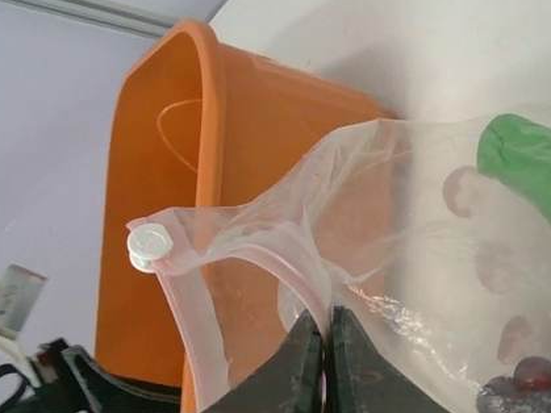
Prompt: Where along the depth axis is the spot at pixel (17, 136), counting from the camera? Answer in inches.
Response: 32.9 inches

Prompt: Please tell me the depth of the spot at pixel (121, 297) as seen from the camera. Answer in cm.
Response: 60.6 centimetres

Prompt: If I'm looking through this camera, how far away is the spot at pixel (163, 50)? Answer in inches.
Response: 18.3 inches

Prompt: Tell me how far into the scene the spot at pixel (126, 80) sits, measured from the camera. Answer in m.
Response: 0.540 metres

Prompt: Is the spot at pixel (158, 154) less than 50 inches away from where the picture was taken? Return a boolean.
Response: true

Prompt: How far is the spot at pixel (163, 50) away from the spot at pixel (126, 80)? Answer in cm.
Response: 9.0 centimetres

